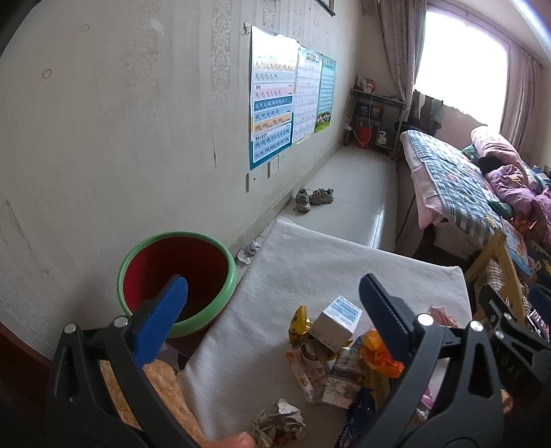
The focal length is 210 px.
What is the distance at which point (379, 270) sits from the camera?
1.350 feet

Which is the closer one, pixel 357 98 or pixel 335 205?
pixel 335 205

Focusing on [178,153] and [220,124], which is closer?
[178,153]

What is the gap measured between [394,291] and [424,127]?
2.709m

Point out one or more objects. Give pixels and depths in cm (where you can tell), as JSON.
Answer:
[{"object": "seemingly bare bin", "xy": [179, 272]}, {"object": "wall", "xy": [103, 138], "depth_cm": 31.1}, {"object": "crumpled paper ball", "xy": [279, 420]}, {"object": "white mat", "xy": [331, 262], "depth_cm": 42.9}]

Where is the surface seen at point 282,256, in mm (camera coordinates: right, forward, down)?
(17, 438, 83)

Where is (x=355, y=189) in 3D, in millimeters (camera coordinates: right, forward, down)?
(639, 1575, -215)

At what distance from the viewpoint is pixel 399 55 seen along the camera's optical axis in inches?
66.04

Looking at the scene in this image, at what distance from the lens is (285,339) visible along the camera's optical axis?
298 millimetres

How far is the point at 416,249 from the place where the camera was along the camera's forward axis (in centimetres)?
64.9

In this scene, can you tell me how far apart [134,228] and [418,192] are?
1.096 m

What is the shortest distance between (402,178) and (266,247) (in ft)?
5.044

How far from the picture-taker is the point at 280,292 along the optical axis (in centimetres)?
37.0

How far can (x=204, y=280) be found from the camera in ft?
1.592

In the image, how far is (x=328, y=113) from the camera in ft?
5.153

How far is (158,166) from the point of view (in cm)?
47.5

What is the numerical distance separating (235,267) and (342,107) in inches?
84.93

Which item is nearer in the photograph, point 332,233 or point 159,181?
point 159,181
